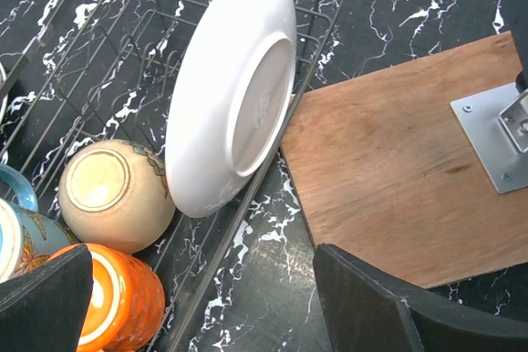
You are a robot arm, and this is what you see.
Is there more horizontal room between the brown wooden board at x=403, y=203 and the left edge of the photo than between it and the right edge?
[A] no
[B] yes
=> B
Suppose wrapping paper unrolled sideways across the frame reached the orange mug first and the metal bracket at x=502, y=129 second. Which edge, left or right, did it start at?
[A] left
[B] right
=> A
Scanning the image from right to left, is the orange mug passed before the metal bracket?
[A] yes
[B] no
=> B
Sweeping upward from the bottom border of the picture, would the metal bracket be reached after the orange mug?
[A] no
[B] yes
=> B
